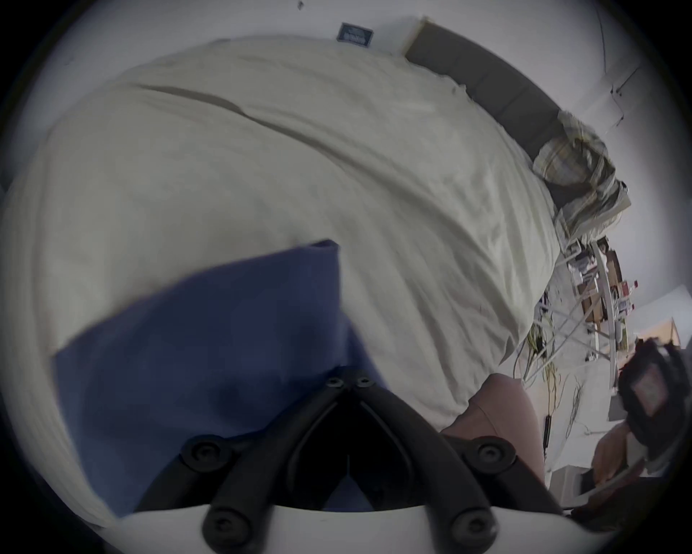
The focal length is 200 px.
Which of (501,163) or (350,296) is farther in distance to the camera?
(501,163)

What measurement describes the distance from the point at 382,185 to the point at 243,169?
113 mm

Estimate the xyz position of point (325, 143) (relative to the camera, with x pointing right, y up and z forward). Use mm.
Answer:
(-18, 117, 155)

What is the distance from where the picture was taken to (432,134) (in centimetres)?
23.3

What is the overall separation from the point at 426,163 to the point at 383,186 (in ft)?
0.27

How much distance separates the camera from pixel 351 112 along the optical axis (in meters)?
0.18

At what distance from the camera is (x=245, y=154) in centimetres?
12.6

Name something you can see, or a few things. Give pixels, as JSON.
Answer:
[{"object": "folded navy-blue short-sleeved shirt", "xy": [208, 356]}]

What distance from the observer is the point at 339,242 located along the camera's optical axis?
139 mm

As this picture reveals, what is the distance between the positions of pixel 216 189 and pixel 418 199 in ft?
0.54

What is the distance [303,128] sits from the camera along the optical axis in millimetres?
151

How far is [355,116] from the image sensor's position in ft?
0.60

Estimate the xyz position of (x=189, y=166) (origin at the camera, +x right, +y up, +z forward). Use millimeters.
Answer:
(-116, 83, 109)

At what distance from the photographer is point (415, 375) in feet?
0.50

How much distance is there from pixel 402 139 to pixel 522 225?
253mm

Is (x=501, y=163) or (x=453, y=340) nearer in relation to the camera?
(x=453, y=340)

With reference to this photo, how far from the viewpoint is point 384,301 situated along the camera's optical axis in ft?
0.48

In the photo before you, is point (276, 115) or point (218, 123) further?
point (276, 115)
